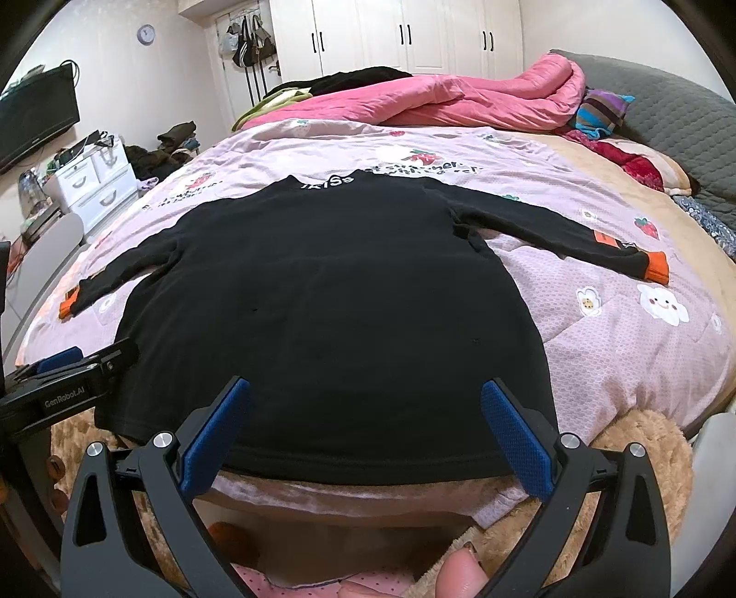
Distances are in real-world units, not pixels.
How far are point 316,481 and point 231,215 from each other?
0.400m

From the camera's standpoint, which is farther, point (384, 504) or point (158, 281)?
point (158, 281)

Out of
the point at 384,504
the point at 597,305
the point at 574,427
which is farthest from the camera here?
the point at 597,305

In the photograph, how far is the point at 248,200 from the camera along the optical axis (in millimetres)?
441

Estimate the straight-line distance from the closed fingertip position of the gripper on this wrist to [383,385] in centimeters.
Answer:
5.9

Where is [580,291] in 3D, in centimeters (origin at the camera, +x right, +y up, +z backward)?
(19.9, 1.0, -20.7)

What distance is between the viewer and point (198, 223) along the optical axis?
391mm

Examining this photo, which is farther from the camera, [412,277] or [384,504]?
[412,277]

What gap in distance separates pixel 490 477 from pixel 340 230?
11.77 inches

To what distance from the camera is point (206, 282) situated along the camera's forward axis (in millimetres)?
273

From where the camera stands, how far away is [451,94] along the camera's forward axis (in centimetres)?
86.8

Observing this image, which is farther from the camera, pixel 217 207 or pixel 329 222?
pixel 217 207

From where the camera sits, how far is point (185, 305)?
248 millimetres

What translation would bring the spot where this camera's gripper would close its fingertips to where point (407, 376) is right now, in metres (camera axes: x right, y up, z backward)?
(0.027, -0.014, -0.057)

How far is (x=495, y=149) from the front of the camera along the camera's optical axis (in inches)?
23.44

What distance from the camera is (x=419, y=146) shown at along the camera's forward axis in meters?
0.625

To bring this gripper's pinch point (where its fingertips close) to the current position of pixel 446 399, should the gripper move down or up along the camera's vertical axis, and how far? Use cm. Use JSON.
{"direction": "down", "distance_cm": 2.7}

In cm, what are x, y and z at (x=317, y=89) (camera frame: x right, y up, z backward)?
(-22.2, 96.1, -99.8)

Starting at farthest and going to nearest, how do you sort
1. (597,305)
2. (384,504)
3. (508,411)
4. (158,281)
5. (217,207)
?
(217,207) → (158,281) → (597,305) → (384,504) → (508,411)

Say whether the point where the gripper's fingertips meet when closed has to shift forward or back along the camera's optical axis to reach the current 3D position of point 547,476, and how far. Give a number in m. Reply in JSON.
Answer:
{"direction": "back", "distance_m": 0.076}

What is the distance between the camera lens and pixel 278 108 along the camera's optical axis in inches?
40.24

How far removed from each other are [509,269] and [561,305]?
2.66 inches

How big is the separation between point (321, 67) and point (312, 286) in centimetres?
277.6

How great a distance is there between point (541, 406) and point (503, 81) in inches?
60.98

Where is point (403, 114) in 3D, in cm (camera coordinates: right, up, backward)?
(13.7, 69.1, -87.1)

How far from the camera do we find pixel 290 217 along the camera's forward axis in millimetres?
375

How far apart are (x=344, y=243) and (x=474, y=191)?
0.245 m
